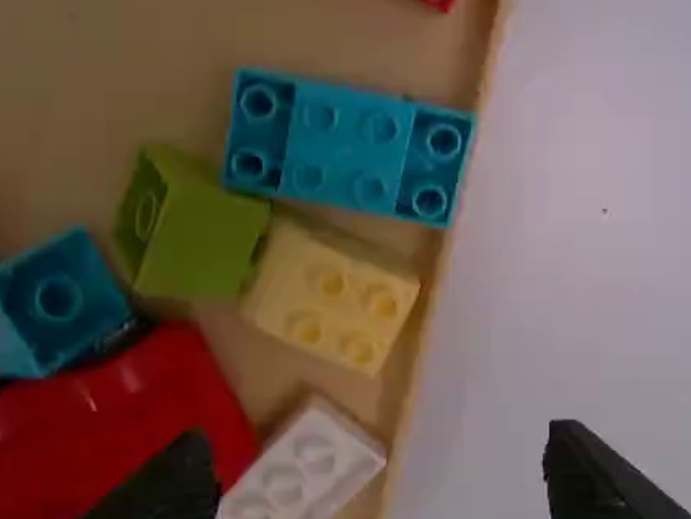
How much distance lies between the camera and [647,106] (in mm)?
181

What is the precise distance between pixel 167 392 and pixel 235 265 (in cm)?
4.3

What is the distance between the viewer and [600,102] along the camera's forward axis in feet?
0.596

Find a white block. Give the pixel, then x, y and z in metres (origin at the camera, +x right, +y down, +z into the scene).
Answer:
[297,485], at (-0.015, 0.073, 0.212)

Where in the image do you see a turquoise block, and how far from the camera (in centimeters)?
(344, 149), 16.8 centimeters

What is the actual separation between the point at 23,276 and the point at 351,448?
111 millimetres

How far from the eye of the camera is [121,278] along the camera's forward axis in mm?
203

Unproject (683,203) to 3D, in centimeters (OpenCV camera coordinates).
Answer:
(10.5, -1.7, 19.0)

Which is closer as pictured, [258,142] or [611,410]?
[258,142]

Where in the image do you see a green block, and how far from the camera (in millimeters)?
(191, 230), 171 millimeters

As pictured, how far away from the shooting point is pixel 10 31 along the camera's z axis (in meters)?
0.181

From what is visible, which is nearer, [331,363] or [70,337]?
[70,337]

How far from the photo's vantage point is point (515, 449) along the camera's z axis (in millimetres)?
222

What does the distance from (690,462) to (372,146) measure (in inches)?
6.42

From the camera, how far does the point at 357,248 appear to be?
18.7 cm

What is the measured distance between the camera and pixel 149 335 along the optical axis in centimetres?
18.9

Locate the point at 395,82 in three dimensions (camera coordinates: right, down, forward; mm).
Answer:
(14, -50, 179)

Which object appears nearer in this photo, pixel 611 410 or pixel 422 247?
pixel 422 247

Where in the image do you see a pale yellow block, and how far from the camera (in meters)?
[331, 297], 0.183 meters

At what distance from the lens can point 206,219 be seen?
17.2 centimetres
